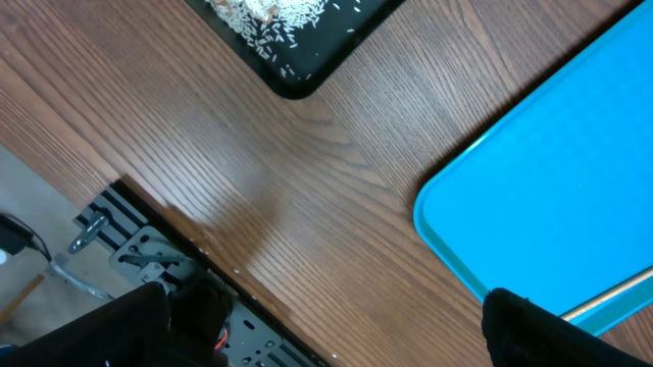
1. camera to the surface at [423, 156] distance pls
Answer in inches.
13.4
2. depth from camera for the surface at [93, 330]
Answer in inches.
2.6
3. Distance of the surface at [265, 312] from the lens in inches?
15.8
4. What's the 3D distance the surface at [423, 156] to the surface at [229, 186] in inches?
8.0
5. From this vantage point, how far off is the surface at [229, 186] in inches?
13.6
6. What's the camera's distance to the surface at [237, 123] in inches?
12.8
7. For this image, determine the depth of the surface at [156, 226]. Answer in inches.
13.0
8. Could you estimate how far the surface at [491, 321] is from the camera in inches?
3.6
